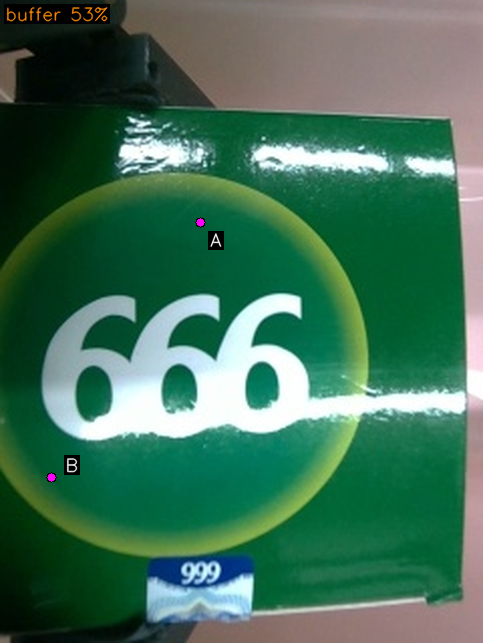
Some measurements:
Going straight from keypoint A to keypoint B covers 44 mm.
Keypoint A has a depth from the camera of 65 mm.
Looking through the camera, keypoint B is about 65 mm away.
